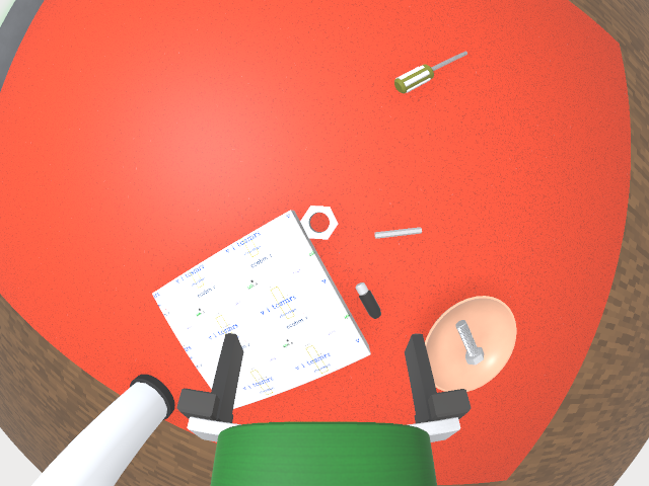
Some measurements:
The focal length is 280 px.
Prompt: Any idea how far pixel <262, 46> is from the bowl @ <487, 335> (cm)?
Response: Close to 53.1 cm.

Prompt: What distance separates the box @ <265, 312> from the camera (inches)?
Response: It's roughly 13.0 in from the lens.

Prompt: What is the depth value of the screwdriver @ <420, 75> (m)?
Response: Close to 0.302 m.

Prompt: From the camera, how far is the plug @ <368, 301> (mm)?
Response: Around 338 mm.

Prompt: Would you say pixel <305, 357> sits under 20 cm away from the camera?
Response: No.

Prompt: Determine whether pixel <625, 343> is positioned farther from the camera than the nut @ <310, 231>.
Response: Yes.

